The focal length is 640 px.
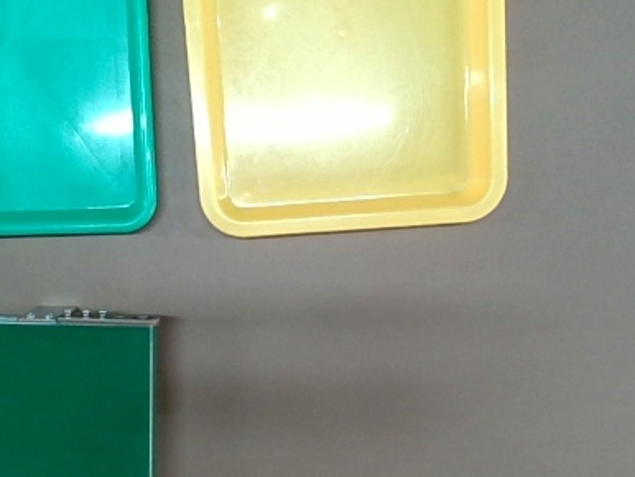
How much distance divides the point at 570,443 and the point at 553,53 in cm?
35.9

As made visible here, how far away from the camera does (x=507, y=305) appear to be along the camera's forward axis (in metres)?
0.598

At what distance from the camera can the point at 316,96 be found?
1.881ft

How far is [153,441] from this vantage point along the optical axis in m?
0.523

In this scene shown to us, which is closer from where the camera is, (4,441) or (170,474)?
(4,441)

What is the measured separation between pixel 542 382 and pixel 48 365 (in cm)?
44.5

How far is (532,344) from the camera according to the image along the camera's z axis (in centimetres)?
60.2

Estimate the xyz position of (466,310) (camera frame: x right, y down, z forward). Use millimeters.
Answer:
(136, 67, 595)

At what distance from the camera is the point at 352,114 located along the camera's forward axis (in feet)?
1.892

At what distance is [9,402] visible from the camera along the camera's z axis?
500mm

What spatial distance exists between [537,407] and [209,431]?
1.017 feet

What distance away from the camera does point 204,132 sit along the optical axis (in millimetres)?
554

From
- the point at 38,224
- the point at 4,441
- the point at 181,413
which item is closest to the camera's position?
the point at 4,441

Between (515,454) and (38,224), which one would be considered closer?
(38,224)

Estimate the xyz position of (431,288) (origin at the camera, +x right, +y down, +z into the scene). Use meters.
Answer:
(0.103, 0.047, 0.591)

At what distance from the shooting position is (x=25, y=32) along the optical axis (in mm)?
549

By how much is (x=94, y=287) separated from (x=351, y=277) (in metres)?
0.235

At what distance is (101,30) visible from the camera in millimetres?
554

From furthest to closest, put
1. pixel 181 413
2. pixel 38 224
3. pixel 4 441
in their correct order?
1. pixel 181 413
2. pixel 38 224
3. pixel 4 441

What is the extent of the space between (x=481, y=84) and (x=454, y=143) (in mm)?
54

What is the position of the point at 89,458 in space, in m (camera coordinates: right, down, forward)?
(-0.192, 0.185, 0.510)

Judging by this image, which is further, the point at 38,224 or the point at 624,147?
the point at 624,147

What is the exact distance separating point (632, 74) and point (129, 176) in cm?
45.4
